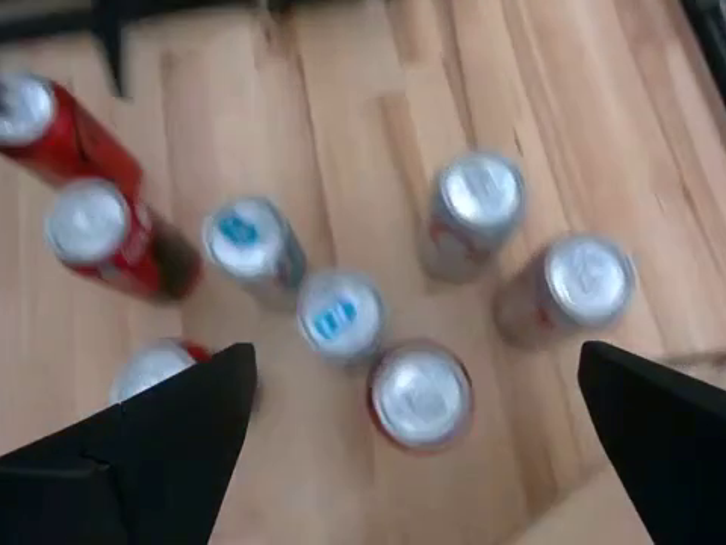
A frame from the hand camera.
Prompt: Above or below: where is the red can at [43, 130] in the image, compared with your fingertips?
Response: Above.

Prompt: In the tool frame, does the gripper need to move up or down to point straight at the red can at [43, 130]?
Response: Up.

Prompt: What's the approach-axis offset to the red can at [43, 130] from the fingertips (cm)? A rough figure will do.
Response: 25 cm.

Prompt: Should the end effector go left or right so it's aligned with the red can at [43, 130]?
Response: Left.

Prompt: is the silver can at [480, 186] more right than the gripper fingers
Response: Yes.

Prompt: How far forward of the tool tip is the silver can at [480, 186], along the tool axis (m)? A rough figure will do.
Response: 0.22 m.

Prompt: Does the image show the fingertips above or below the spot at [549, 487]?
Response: Above.

